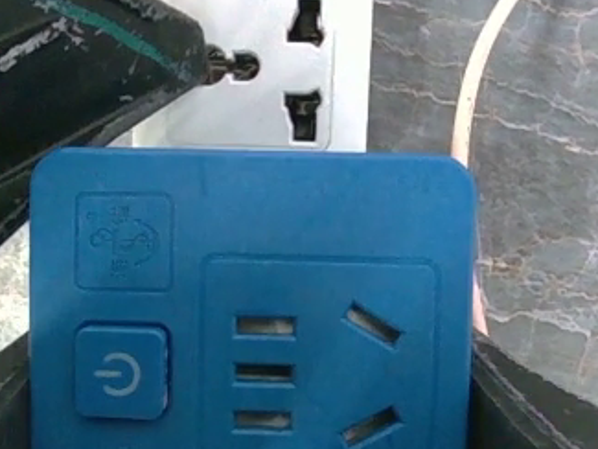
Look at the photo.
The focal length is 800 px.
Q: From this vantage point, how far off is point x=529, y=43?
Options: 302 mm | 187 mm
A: 187 mm
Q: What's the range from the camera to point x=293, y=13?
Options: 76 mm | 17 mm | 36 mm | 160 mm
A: 160 mm
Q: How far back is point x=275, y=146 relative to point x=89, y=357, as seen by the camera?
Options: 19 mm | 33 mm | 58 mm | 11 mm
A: 58 mm
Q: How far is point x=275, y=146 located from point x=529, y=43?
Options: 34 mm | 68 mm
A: 68 mm
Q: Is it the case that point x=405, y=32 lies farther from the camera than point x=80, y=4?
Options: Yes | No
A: Yes
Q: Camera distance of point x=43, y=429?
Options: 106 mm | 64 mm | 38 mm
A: 106 mm
